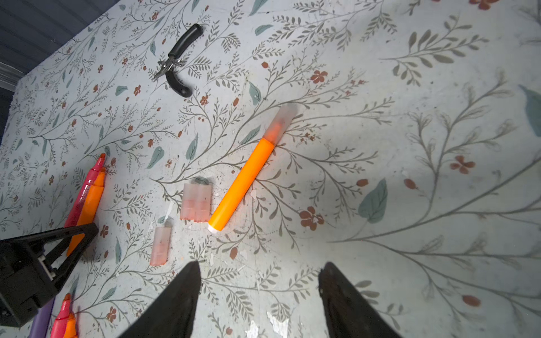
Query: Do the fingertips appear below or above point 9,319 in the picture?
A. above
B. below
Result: A
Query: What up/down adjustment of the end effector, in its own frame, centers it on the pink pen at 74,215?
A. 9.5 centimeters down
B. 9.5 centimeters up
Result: A
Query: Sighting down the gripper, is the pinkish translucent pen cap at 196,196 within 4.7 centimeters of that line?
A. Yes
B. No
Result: B
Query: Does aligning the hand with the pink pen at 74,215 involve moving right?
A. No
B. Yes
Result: A
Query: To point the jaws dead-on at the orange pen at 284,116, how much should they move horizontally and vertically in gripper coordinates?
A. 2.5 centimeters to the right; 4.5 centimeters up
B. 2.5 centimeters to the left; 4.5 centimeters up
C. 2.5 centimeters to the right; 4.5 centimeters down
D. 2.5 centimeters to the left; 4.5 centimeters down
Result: A
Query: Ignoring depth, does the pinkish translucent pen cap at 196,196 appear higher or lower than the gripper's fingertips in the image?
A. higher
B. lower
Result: A
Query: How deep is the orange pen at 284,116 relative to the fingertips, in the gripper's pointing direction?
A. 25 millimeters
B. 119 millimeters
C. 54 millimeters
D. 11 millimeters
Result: B
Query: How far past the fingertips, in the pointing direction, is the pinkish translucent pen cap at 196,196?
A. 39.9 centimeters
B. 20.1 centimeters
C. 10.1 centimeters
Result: C
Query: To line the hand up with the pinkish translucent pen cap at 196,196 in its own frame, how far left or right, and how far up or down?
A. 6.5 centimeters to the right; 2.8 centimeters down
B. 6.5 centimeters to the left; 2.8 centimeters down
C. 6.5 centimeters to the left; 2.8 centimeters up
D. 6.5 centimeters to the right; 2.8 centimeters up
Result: B
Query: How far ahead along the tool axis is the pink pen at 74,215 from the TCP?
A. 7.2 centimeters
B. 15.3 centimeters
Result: B
